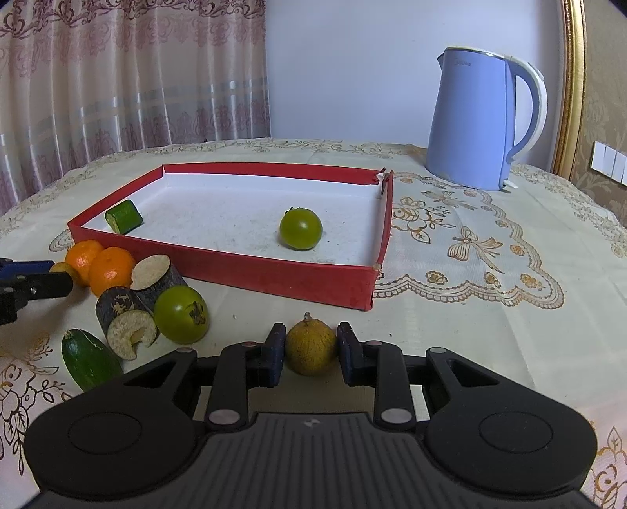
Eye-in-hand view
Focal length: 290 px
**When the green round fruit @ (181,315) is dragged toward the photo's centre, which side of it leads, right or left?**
right

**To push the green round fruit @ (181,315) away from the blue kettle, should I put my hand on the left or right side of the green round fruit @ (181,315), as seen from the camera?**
right

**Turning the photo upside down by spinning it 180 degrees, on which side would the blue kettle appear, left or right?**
left

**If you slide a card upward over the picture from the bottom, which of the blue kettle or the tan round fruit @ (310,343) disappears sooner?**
the tan round fruit

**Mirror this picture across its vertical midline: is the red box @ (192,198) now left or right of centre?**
right

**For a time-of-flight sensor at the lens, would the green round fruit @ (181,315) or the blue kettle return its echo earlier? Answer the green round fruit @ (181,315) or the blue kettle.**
the green round fruit

